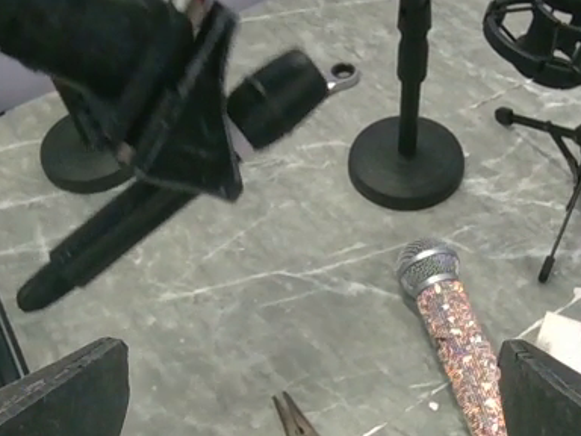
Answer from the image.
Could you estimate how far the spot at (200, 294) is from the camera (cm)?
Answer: Maybe 56.7 cm.
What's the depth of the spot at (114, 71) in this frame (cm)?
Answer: Roughly 33.2 cm.
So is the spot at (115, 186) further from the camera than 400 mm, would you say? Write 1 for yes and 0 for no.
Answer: 1
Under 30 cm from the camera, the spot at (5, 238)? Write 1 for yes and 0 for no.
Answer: 0
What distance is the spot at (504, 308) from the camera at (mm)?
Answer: Maybe 527 mm.
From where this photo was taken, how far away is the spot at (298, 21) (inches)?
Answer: Somewhere near 30.8 in.
